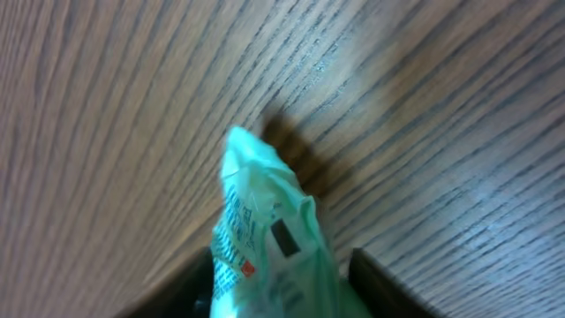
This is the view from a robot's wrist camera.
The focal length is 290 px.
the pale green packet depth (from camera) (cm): 8.1
